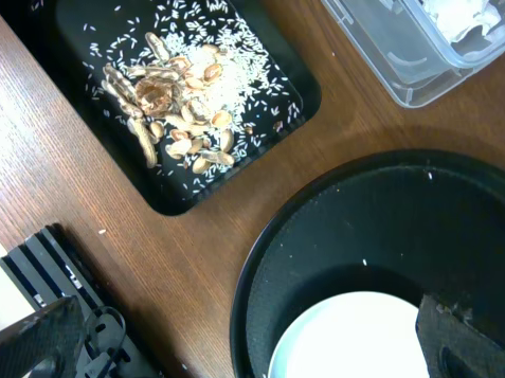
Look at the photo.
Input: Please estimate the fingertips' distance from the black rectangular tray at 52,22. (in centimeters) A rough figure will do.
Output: Around 37cm to the black rectangular tray at 52,22.
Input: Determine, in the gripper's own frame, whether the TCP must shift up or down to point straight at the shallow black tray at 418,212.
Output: Shift down.
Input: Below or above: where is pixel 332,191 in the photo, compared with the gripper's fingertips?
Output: Pixel 332,191 appears above the gripper's fingertips in the photo.
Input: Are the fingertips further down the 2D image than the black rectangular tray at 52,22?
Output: Yes.
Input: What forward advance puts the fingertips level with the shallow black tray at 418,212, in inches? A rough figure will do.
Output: 9in along the approach axis.
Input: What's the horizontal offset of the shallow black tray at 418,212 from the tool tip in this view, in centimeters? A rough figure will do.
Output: 17cm right.
